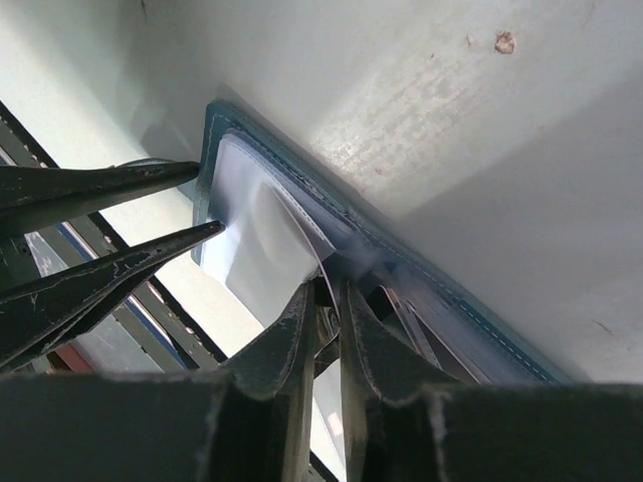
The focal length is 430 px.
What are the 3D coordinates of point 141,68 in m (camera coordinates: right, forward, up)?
(-0.067, 0.161, 0.064)

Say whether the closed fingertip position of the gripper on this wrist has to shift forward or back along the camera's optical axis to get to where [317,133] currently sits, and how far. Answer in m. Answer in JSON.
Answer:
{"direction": "back", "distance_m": 0.022}

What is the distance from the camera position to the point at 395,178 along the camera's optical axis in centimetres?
12.0

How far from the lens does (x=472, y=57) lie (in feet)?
0.29

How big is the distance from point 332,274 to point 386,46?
74 mm

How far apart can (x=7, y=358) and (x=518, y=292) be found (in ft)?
0.47

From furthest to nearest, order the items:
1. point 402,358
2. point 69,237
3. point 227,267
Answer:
point 69,237
point 227,267
point 402,358

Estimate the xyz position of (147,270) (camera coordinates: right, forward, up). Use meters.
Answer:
(-0.068, 0.170, -0.012)

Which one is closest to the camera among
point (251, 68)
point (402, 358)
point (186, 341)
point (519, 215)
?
point (402, 358)

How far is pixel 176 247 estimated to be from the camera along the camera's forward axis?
0.518 feet

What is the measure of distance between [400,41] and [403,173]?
0.111ft

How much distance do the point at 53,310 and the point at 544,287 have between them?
0.457 feet

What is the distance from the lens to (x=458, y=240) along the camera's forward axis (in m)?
0.12

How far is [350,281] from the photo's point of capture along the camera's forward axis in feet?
0.46

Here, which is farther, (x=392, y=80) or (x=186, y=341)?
(x=186, y=341)

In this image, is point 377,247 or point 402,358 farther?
point 377,247

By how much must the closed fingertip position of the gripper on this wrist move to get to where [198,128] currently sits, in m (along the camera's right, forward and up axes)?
(-0.048, 0.011, 0.059)

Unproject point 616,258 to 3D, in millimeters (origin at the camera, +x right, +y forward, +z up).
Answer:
(66, 95, -4)

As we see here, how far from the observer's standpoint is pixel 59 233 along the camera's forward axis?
341mm

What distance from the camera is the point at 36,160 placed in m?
0.28

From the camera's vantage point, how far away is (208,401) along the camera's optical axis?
1.28 inches

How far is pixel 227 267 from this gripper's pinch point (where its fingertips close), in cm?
6.9

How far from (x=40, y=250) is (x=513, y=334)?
424 millimetres

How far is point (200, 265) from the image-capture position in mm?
224

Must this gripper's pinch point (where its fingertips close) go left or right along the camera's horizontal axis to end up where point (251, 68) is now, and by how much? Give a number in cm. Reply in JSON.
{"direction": "left", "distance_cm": 2.3}

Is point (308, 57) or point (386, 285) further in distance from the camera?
point (386, 285)

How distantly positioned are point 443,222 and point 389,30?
0.05 meters
